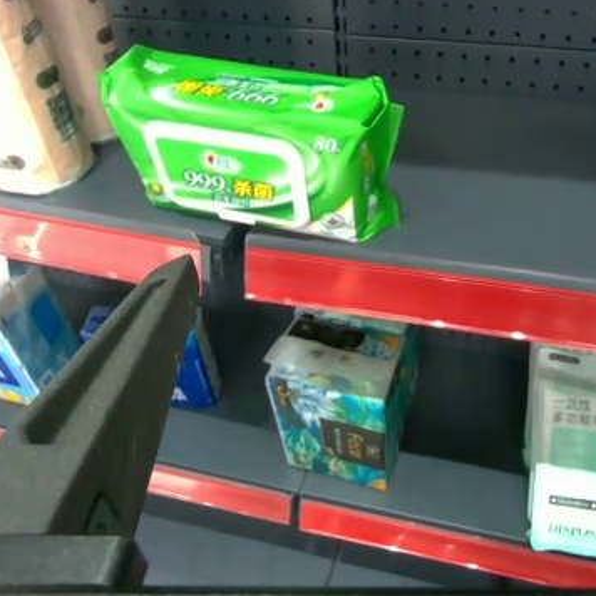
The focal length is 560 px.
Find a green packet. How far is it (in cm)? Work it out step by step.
Pixel: (258, 143)
Edge pixels: (114, 125), (390, 162)
Apparent size = sqrt((390 - 114)**2 + (162 - 125)**2) = 278 px
Physical size ~ 19.0 cm
Depth = focal length * physical size / apparent size = 560 * 19.0 / 278 = 38.3 cm
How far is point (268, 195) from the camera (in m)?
0.376
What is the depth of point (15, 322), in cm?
73.0
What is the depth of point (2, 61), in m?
0.393
